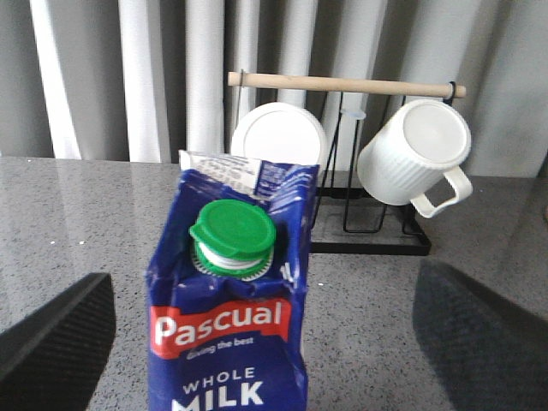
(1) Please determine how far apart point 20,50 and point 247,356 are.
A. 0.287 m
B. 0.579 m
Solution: B
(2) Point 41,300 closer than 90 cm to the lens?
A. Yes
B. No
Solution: A
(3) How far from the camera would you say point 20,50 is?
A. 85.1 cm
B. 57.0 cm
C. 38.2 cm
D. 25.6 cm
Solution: B
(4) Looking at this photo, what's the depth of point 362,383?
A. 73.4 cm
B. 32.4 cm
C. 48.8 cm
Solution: B
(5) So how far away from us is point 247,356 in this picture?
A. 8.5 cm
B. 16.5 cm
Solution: B
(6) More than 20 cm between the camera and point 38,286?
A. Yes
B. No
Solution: A
